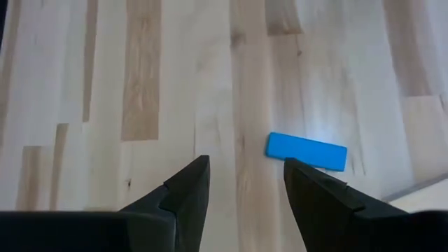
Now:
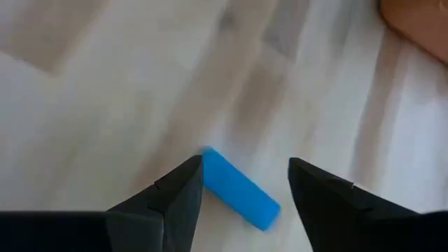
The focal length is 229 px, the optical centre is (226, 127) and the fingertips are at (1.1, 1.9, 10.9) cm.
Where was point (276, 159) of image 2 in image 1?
[328, 117]
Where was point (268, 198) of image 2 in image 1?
[333, 147]
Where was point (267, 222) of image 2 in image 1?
[341, 164]
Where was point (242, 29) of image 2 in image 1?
[249, 36]
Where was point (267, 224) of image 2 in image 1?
[342, 165]
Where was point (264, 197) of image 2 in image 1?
[329, 147]
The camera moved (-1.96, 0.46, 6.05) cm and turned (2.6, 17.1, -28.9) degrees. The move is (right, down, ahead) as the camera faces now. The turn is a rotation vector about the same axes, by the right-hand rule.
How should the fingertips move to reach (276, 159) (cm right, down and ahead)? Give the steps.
Match in image 1: (328, 117)
Lens distortion: small
Without the rotation = (328, 117) rotated by (-2.6, -17.1, 28.9) degrees = (247, 158)
Disparity in x = 247 − 276 = -29 px
Pixels from centre = 247 − 226 = 21 px
Depth = (focal length × move right − pixels from centre × move ahead) ÷ disparity = (229 × (-1.96) − 21 × 6.05) ÷ (-29) = (-448.84 − 127.05) ÷ (-29) = -575.89 ÷ (-29) = 19.9 cm
Right of the camera = (x − centre x) × depth ÷ focal length = (276 − 226) × 19.9 ÷ 229 = 4.3 cm
Down from the camera = (y − centre y) × depth ÷ focal length = (159 − 127) × 19.9 ÷ 229 = 2.8 cm
From the fingertips = (right, down, depth) − fingertips = (4.3, 2.8, 19.9) − (1.1, 1.9, 10.9) = (3.2, 0.9, 9.0) cm
Between the fingers? no
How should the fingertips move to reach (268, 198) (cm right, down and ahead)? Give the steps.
Match in image 1: (333, 147)
Lens distortion: small
Without the rotation = (333, 147) rotated by (-2.6, -17.1, 28.9) degrees = (238, 185)
Disparity in x = 238 − 268 = -30 px
Pixels from centre = 238 − 226 = 12 px
Depth = (focal length × move right − pixels from centre × move ahead) ÷ disparity = (229 × (-1.96) − 12 × 6.05) ÷ (-30) = (-448.84 − 72.6) ÷ (-30) = -521.44 ÷ (-30) = 17.4 cm
Right of the camera = (x − centre x) × depth ÷ focal length = (268 − 226) × 17.4 ÷ 229 = 3.2 cm
Down from the camera = (y − centre y) × depth ÷ focal length = (198 − 127) × 17.4 ÷ 229 = 5.4 cm
From the fingertips = (right, down, depth) − fingertips = (3.2, 5.4, 17.4) − (1.1, 1.9, 10.9) = (2.1, 3.5, 6.5) cm
Between the fingers? no
